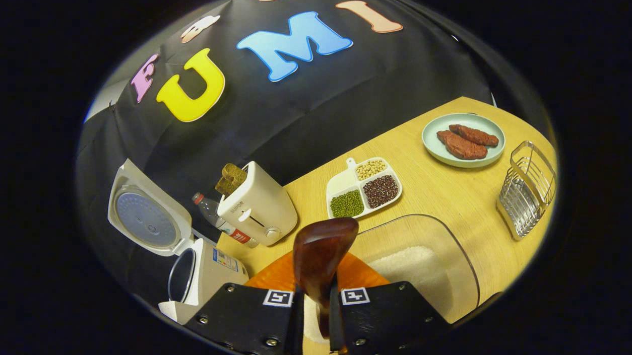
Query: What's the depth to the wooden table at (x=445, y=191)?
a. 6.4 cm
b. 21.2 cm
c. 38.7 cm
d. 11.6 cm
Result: b
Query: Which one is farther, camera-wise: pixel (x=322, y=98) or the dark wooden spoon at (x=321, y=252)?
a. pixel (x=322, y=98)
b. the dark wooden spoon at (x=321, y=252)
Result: a
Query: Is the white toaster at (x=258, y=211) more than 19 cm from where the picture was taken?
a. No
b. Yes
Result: b
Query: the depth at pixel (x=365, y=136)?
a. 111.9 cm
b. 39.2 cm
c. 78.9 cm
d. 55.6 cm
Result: d
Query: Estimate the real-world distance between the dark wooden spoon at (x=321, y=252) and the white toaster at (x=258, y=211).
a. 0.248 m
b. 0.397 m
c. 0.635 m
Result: a
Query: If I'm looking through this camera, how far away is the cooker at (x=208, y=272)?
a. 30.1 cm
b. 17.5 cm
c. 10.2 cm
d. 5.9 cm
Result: b
